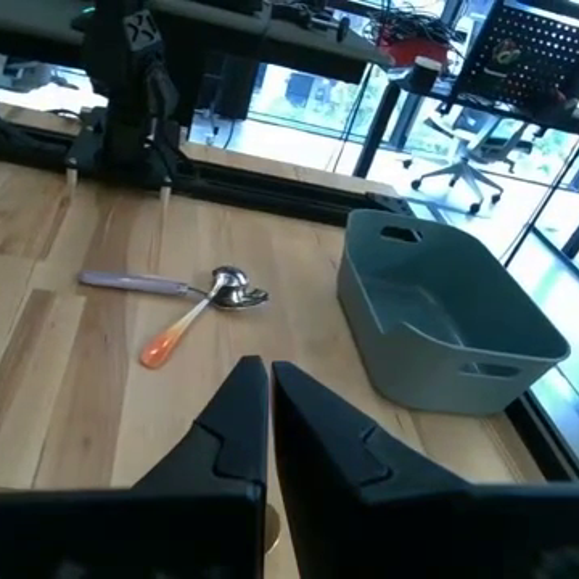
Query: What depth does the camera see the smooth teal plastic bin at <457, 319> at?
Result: 52.3 cm
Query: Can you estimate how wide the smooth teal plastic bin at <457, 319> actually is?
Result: 21.9 cm
